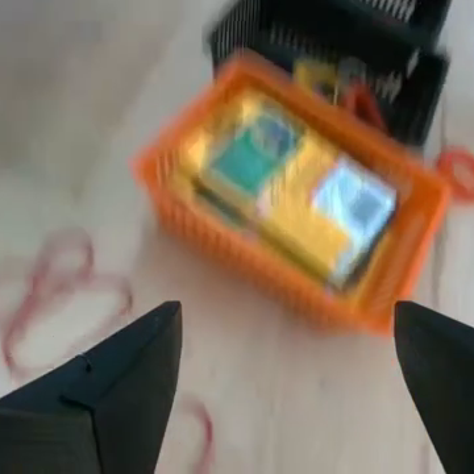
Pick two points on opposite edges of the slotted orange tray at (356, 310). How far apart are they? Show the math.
Physical size ~ 15.3 cm
Edges: (177, 121), (418, 272)
Apparent size = sqrt((418 - 177)**2 + (272 - 121)**2) = 284 px
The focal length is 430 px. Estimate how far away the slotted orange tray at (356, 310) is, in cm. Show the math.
Distance from the camera = focal length * physical size / apparent size = 430 * 15.3 / 284 = 23.2 cm
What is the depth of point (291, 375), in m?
0.243
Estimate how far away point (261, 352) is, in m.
0.245
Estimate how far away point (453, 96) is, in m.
0.381
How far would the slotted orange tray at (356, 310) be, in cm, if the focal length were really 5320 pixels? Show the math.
Distance from the camera = focal length * physical size / apparent size = 5320 * 15.3 / 284 = 286.6 cm
